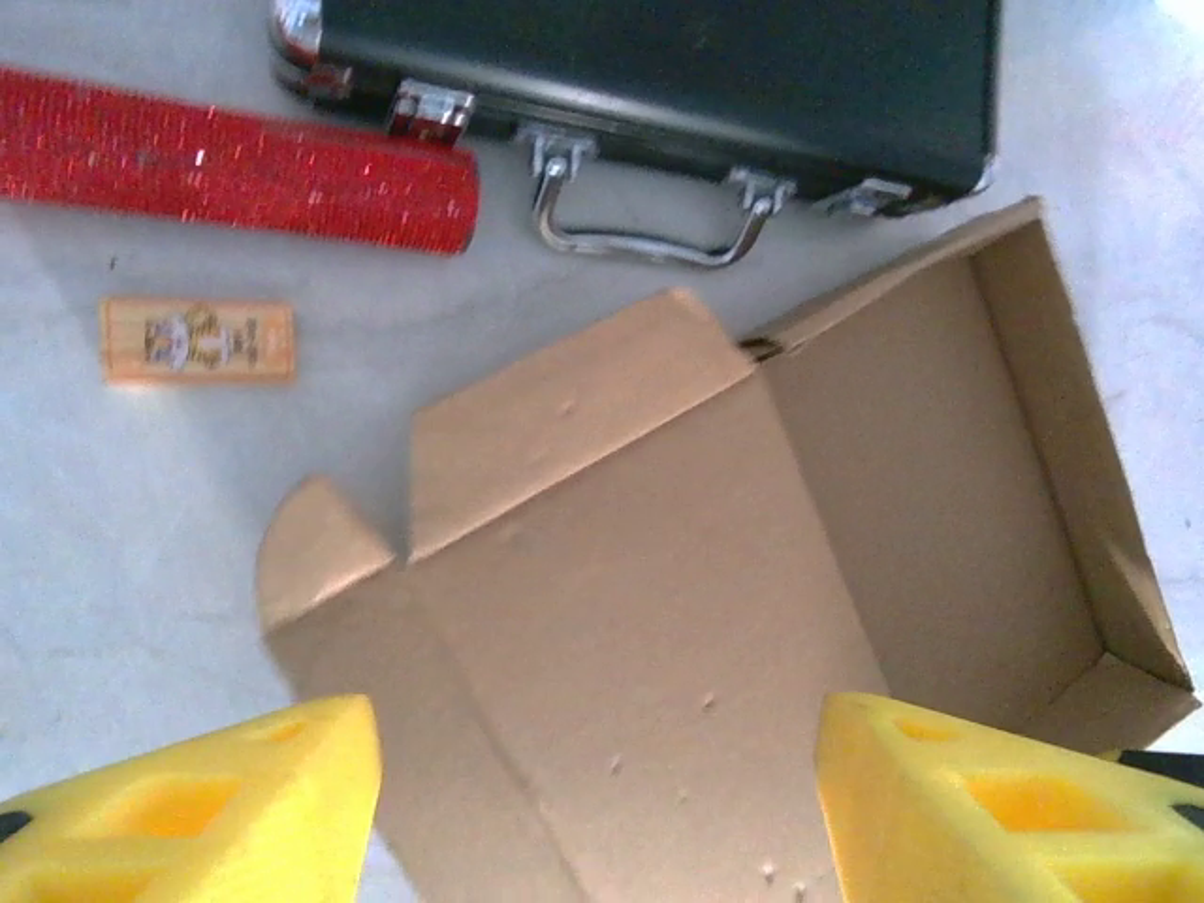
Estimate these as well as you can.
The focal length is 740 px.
After spinning the image half a turn, is the red glittery roll on the right-hand side? Answer: yes
Suppose the picture is drawn on a screen starting at its top row. Which shows up first, the red glittery roll or the small wooden block at (157, 339)? Answer: the red glittery roll
If only the right half of the picture were blacked out, would the small wooden block at (157, 339) be mostly blacked out too? Answer: no
Which side of the red glittery roll would I tap, right or left as seen in the image, to move it closer to the metal handle? Answer: left
Does a band rising from the image's bottom edge touch the red glittery roll before it touches the small wooden block at (157, 339)? Answer: no
Which way, right or left in the camera's view, would the small wooden block at (157, 339) move if kicked on the side turned away from the metal handle? Answer: right
